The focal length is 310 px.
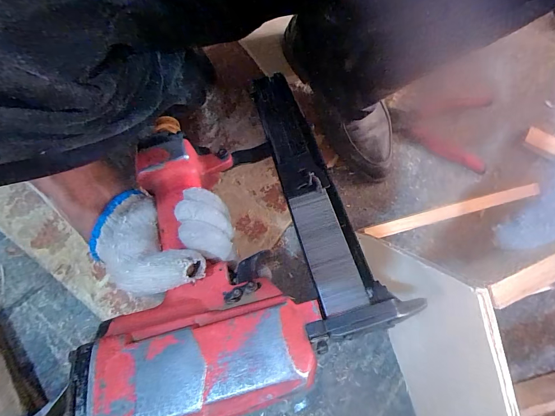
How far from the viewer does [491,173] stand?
1.624 feet

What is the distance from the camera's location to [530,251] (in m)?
0.199

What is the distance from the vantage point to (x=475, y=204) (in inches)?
17.63

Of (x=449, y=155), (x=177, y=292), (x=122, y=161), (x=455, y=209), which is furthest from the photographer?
(x=449, y=155)

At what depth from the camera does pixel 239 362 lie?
189 mm

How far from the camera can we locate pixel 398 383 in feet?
1.367

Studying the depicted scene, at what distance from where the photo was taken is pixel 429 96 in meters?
0.550

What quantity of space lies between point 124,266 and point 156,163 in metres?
0.099

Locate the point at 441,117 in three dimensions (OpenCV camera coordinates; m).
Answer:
(0.284, -0.155, 0.536)

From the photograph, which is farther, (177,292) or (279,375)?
(177,292)

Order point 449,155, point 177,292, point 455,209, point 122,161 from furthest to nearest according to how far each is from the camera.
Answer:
point 449,155
point 455,209
point 122,161
point 177,292

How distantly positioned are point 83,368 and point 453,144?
562 mm

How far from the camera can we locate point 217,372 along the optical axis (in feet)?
0.616

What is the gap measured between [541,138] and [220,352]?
58.9 centimetres

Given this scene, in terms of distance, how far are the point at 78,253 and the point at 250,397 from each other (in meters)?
0.419

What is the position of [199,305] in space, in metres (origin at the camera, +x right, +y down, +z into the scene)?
(-0.057, 0.072, 0.229)

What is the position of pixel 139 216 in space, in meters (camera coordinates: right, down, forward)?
(-0.121, 0.009, 0.283)

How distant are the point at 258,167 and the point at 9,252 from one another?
406 millimetres

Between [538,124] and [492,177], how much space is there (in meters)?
0.133

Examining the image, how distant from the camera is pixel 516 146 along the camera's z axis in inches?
19.86

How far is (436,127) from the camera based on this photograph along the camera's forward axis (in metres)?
0.530

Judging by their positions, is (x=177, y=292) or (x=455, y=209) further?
(x=455, y=209)

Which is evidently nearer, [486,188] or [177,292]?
[177,292]
